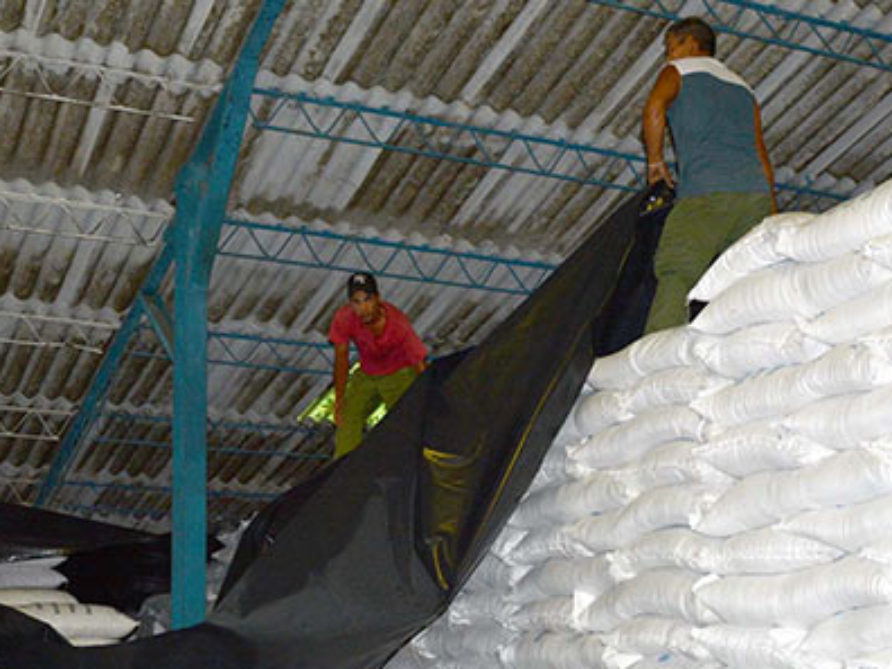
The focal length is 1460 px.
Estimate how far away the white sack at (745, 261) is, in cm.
344.3
